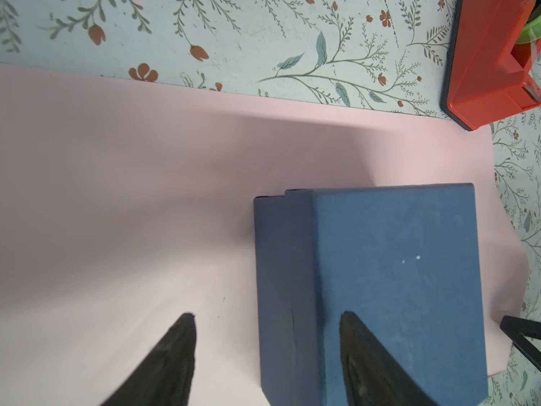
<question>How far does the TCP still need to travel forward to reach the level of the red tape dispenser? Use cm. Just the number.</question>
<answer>20.7</answer>
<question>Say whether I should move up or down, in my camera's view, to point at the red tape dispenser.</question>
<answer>up</answer>
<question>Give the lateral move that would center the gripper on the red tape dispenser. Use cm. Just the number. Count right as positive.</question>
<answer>22.0</answer>
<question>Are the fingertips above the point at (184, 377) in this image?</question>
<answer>yes</answer>
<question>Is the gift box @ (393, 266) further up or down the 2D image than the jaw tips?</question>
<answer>up</answer>
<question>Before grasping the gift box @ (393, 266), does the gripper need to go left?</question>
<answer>no</answer>
